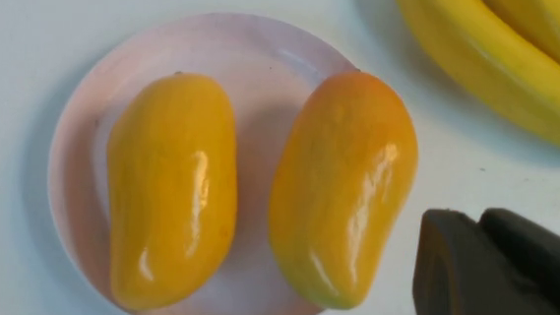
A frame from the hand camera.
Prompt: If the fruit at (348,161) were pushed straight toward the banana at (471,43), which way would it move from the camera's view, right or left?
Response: Right.

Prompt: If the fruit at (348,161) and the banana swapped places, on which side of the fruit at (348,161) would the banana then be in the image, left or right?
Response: Left.

